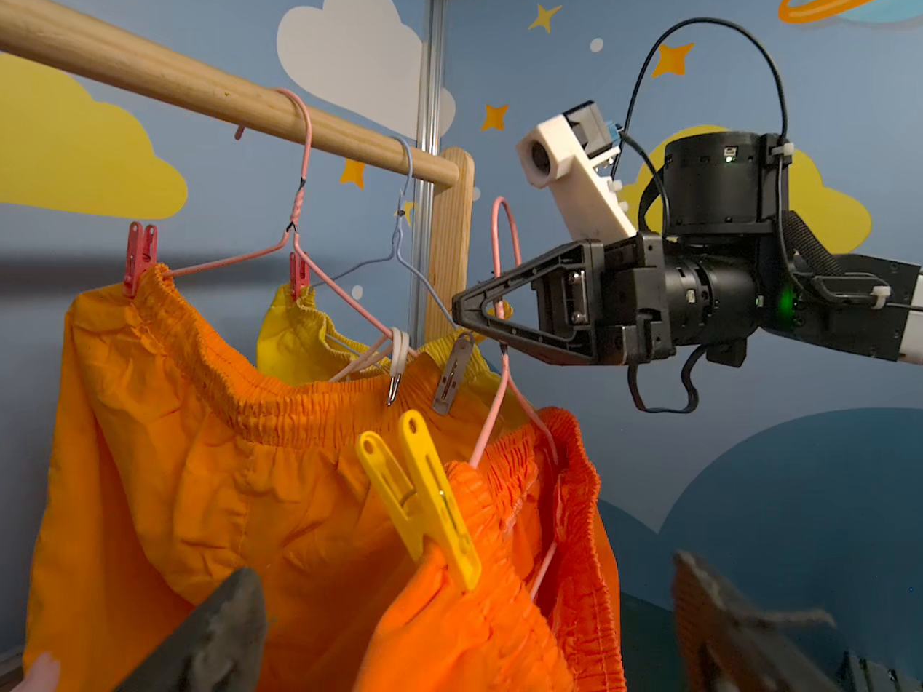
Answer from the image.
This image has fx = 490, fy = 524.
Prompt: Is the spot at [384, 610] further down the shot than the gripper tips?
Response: yes

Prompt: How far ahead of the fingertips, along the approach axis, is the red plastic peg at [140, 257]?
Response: 28.5 cm

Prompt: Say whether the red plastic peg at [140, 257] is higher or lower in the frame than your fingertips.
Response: higher

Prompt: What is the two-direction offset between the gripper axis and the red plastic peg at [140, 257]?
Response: left 25.0 cm / down 5.9 cm

